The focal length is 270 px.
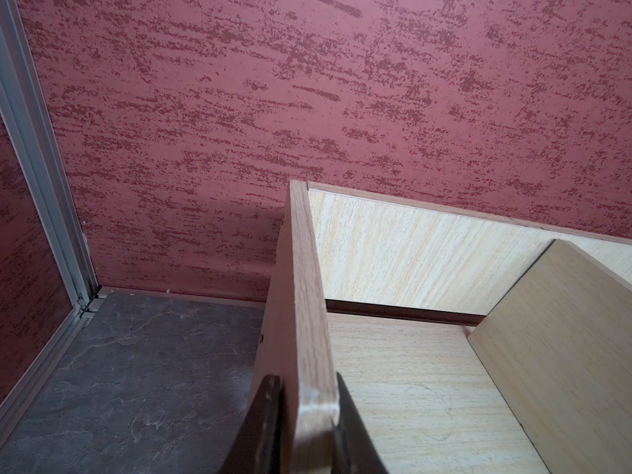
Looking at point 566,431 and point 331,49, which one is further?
point 331,49

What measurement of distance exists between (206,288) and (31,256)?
0.871 feet

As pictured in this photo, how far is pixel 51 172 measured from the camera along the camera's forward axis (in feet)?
1.156

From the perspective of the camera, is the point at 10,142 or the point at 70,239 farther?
the point at 70,239

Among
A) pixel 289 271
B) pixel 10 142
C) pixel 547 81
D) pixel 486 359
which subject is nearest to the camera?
pixel 289 271

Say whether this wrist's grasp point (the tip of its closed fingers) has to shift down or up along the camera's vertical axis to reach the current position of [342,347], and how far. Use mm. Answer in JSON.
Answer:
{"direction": "down", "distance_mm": 32}

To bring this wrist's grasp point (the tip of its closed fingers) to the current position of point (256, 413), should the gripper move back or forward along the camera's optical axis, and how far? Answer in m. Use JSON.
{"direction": "back", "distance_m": 0.021}

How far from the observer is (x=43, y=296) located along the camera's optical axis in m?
0.402

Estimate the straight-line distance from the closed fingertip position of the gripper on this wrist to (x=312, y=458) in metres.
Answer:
0.028

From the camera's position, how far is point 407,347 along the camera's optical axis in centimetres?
23.0

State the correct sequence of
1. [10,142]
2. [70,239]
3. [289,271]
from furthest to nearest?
[70,239] → [10,142] → [289,271]

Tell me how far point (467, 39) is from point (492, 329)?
0.323m

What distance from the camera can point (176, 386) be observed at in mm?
383

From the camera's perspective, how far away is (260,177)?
1.358ft

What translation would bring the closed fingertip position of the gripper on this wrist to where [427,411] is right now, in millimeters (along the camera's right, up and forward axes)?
(83, -65, 96)

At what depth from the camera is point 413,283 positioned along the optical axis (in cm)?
20.8

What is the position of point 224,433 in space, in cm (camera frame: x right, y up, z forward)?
(-12.6, -25.1, 35.6)

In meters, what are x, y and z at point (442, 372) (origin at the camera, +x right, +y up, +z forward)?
(0.101, -0.102, 0.220)

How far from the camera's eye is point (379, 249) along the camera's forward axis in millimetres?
187

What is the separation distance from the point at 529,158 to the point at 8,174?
2.457ft

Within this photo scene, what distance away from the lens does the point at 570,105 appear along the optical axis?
1.325 feet

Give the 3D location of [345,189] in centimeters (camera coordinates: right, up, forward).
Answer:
(1.8, 2.8, 16.9)

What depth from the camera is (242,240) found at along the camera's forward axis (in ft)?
1.574

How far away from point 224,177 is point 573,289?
403mm

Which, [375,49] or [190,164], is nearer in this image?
[375,49]

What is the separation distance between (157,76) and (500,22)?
428 millimetres

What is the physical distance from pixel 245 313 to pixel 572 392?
45.3 cm
